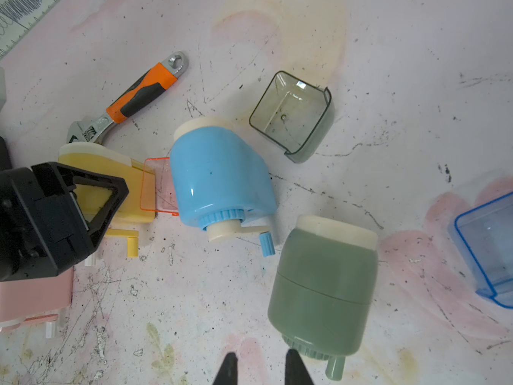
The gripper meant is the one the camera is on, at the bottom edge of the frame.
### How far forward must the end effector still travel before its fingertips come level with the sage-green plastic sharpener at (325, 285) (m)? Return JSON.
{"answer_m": 0.044}

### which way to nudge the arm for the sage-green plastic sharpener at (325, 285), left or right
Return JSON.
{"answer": "right"}

